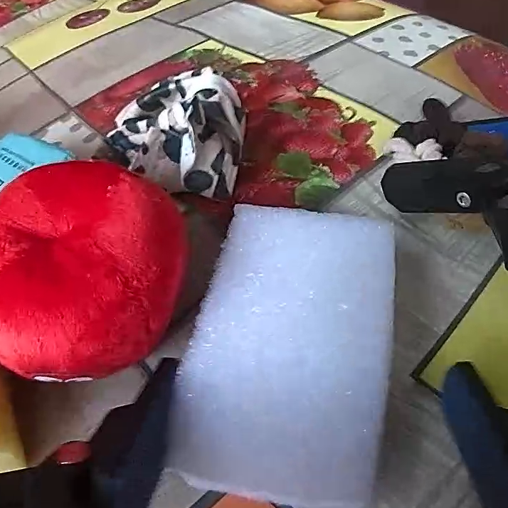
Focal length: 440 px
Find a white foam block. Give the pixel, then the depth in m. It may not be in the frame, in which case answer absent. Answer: 285,351, 0.111 metres
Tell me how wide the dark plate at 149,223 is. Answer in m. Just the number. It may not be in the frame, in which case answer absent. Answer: absent
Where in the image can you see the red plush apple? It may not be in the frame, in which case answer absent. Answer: 72,266
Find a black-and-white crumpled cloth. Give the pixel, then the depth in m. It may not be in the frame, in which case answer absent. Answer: 186,131, 0.146 metres
